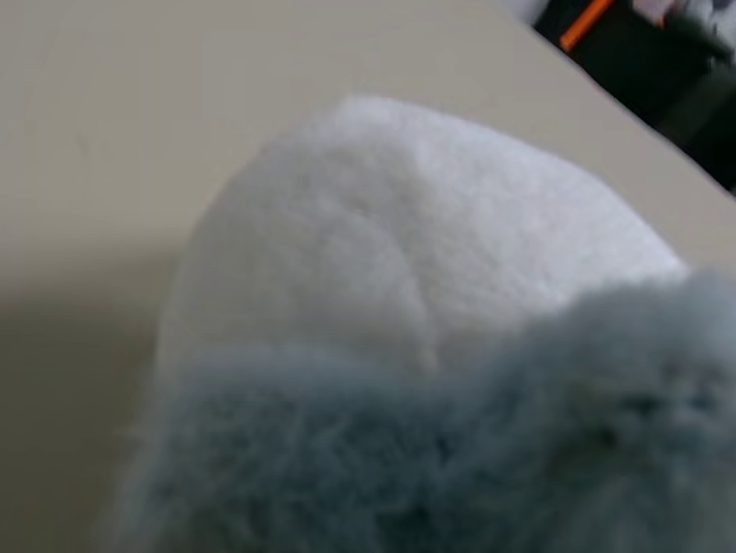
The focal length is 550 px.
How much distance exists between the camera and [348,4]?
14.37 inches

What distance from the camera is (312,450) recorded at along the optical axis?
63mm

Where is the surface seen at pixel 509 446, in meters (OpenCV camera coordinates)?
(0.017, 0.020, 0.064)

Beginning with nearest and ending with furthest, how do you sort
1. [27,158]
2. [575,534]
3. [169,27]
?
1. [575,534]
2. [27,158]
3. [169,27]

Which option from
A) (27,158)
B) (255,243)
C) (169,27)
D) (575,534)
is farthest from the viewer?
(169,27)

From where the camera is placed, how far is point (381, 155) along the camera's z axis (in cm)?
8.9

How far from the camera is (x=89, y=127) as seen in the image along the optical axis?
164 millimetres

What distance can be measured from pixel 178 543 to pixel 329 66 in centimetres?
26.0

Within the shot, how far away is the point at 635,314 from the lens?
0.065m

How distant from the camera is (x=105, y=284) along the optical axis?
0.425 ft

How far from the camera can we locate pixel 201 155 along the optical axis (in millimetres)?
180

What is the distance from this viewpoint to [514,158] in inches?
3.67

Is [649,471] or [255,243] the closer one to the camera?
[649,471]

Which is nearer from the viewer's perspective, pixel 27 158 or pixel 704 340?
pixel 704 340

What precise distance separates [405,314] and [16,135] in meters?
0.132

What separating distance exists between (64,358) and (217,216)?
0.052 m

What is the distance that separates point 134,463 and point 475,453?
4.3cm

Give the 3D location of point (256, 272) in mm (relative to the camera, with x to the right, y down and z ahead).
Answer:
(-17, -1, 82)

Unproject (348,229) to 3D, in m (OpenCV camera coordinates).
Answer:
(-0.003, -0.007, 0.082)

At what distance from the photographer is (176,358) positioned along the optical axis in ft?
0.269

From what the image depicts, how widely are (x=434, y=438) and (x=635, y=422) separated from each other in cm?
2.3

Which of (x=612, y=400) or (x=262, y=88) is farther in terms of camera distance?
(x=262, y=88)

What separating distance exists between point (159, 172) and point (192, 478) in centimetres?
12.3
